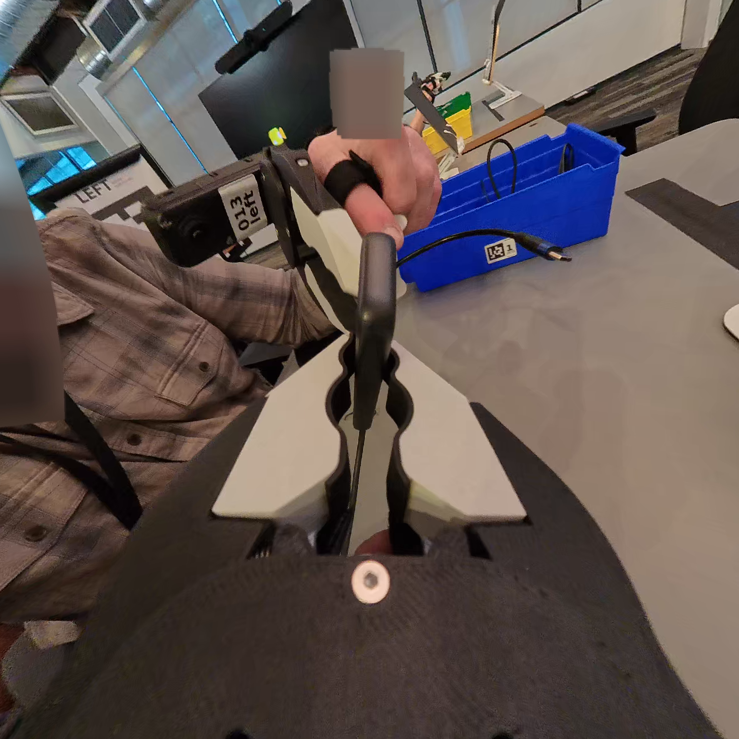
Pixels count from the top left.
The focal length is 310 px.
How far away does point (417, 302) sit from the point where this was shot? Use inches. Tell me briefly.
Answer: The camera is 20.1 inches from point (417, 302).
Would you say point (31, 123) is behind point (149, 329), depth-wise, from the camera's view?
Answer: yes
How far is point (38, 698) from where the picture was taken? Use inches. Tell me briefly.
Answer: 13.2 inches or so.
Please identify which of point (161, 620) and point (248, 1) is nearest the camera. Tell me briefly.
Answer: Point (161, 620) sits closer.
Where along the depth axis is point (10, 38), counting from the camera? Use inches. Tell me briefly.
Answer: Its depth is about 103.7 inches.
